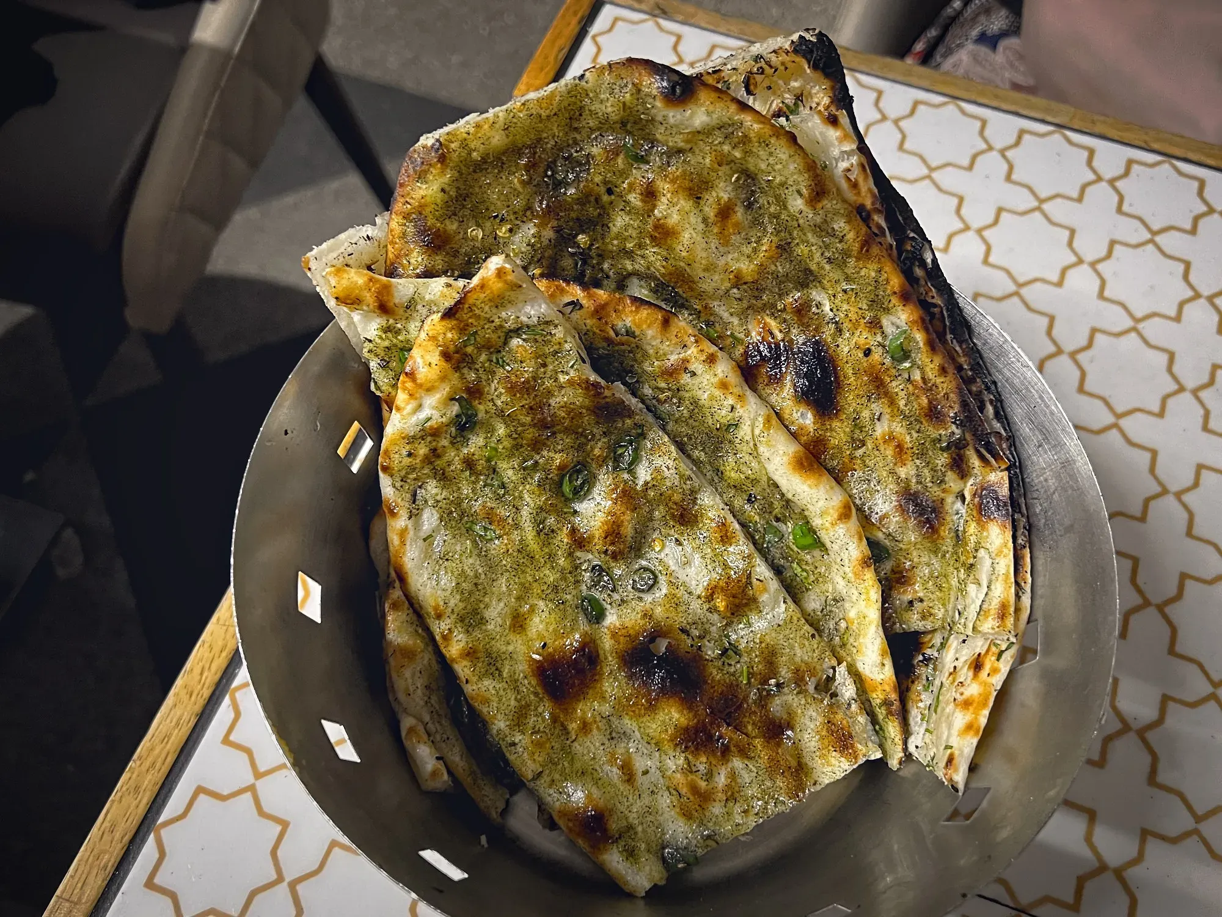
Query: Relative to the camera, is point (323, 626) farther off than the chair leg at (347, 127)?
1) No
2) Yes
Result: 1) No
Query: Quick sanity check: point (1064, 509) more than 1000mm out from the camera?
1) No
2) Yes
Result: 1) No
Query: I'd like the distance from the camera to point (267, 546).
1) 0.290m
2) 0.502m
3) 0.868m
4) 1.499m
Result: 2) 0.502m
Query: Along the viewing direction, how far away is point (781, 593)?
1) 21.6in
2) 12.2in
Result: 1) 21.6in
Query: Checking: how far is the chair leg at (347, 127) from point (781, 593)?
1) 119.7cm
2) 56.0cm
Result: 2) 56.0cm
